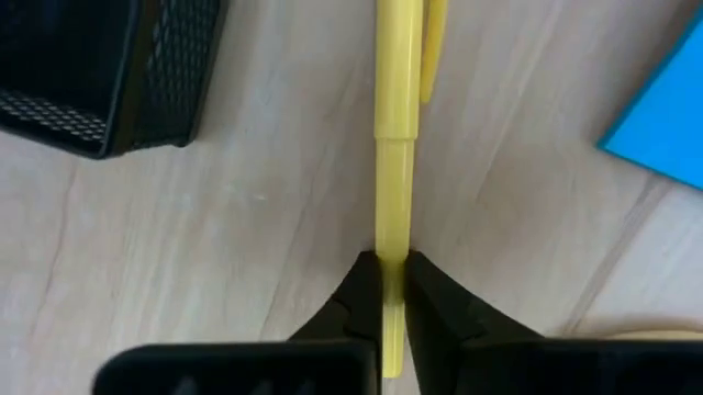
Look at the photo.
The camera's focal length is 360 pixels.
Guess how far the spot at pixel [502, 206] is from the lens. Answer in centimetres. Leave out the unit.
9.4
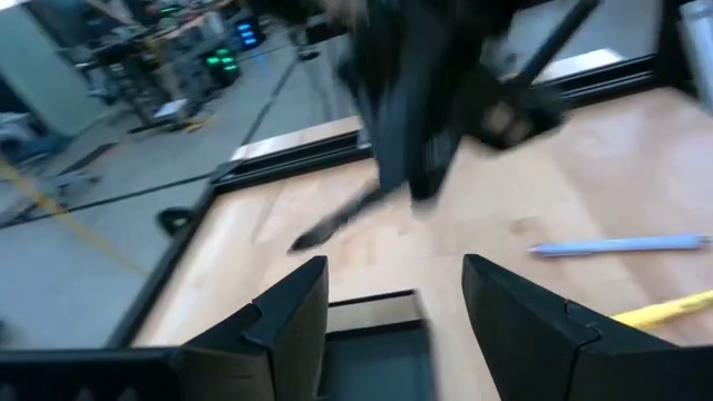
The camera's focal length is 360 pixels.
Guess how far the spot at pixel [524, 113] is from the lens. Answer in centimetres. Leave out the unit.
21.4
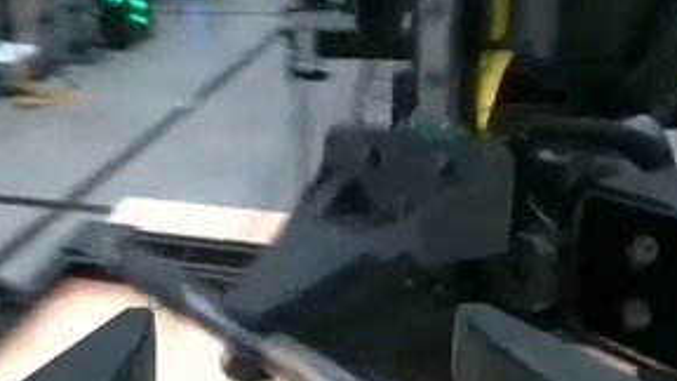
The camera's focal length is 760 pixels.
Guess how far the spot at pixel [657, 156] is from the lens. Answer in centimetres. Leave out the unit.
23.9
